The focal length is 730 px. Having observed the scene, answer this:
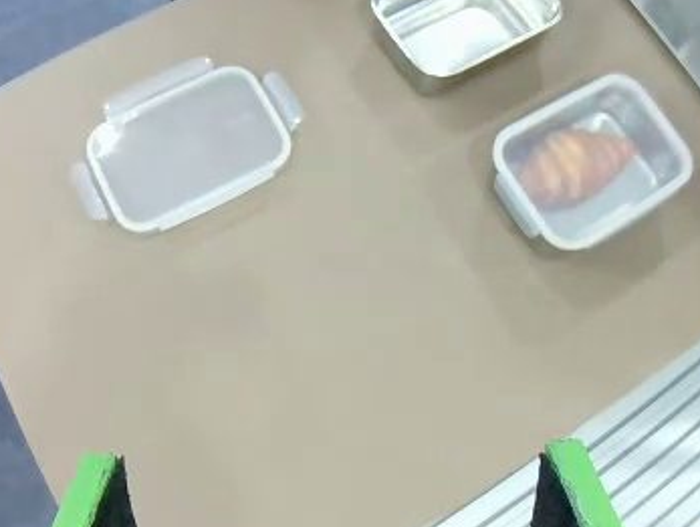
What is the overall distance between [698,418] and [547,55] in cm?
45.9

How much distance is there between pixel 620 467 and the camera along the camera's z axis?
0.771m

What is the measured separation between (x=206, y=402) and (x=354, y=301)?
16.2 centimetres

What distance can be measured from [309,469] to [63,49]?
1.513 m

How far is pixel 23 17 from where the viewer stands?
1.763 m

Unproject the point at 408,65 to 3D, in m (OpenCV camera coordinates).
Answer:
(0.059, -0.196, 0.709)

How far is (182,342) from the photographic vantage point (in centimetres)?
64.9

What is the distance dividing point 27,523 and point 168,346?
103.9 cm

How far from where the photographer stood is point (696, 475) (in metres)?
0.773

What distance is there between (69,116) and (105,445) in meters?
0.336

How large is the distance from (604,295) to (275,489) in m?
0.362

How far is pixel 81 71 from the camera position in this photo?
2.377ft

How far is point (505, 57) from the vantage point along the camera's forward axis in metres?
0.759

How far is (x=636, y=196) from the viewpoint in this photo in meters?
0.719

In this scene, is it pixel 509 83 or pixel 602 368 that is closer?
pixel 602 368

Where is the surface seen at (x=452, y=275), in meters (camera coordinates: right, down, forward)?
(0.097, 0.011, 0.685)

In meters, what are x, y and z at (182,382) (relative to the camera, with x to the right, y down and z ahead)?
(-0.149, 0.107, 0.637)

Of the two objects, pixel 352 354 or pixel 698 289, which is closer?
pixel 352 354

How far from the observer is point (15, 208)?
0.675 meters

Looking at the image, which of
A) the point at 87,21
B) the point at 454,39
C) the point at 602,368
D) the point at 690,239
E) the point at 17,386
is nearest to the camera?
the point at 17,386

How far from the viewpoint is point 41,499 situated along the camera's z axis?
4.653ft

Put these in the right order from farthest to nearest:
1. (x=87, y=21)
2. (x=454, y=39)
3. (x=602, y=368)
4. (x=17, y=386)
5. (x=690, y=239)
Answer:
(x=87, y=21), (x=454, y=39), (x=690, y=239), (x=602, y=368), (x=17, y=386)
